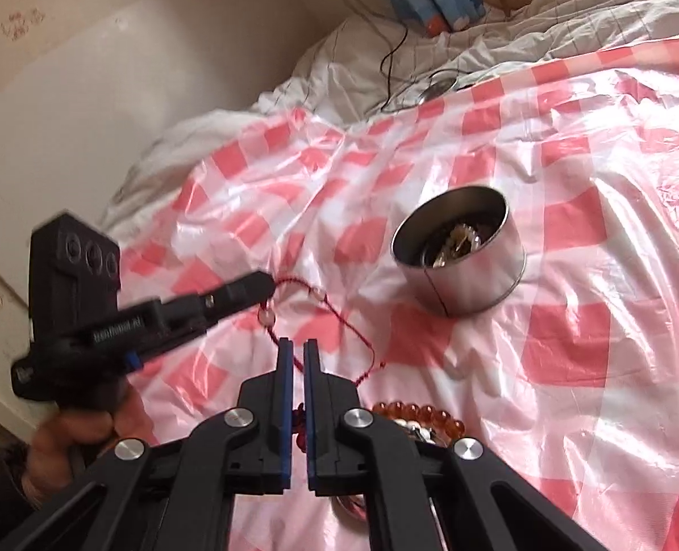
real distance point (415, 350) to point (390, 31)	34 inches
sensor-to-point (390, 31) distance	30 inches
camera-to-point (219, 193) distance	19 inches
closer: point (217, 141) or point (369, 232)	point (369, 232)
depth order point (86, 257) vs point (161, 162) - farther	point (161, 162)
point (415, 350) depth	10 inches
